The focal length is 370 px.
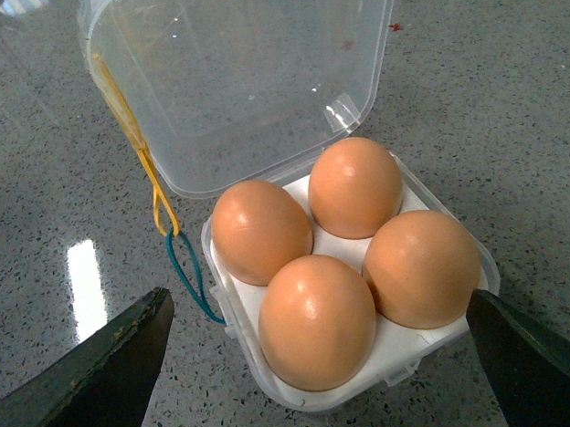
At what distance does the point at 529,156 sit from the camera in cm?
20.4

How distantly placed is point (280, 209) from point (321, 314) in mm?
46

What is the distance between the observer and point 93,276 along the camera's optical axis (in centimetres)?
20.1

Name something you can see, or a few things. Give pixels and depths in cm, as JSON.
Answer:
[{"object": "open-lidded box", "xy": [406, 351], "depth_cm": 12.3}, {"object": "egg", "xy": [319, 317], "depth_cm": 11.2}]

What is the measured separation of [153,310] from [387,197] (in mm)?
98

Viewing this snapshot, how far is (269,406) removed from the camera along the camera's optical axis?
150mm

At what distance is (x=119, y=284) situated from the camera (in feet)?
0.642

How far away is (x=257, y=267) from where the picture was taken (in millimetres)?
140

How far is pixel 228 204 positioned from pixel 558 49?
265 mm

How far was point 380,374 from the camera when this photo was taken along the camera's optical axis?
0.121 m

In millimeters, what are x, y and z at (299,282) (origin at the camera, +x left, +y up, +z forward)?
(-5, -22, 118)

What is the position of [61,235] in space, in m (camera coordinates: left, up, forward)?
(0.139, -0.014, 0.224)

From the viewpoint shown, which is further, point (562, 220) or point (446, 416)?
point (562, 220)

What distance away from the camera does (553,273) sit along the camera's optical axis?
0.536ft

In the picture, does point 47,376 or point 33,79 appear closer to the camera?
point 47,376

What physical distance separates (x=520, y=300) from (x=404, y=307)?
0.073 metres

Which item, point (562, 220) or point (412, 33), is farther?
point (412, 33)

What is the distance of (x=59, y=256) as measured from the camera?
0.214 meters
